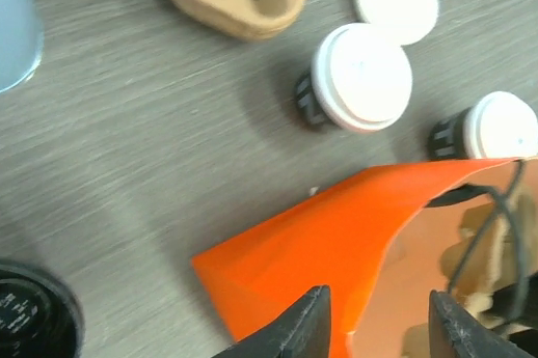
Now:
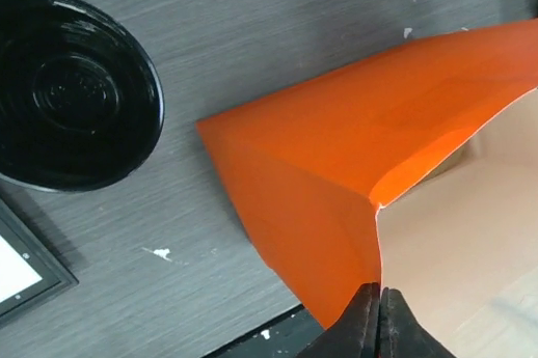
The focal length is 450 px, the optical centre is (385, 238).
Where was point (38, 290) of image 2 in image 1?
out of view
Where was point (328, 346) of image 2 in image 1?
on the gripper
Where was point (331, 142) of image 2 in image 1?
out of view
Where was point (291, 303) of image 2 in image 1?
out of view
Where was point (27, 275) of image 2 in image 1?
out of view
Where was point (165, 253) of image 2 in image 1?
out of view
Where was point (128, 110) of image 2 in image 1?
[57, 318]
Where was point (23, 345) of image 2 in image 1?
out of view
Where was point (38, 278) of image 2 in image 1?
out of view
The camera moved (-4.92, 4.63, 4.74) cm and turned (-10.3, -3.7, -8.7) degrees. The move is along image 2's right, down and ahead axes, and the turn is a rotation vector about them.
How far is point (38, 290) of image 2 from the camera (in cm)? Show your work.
Same point in image 1: out of view, so can't triangulate
Depth by eye ≈ 30.1 cm
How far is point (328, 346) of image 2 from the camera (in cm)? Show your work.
Same point in image 1: it moves with the camera, so can't triangulate
Depth by eye ≈ 9.0 cm
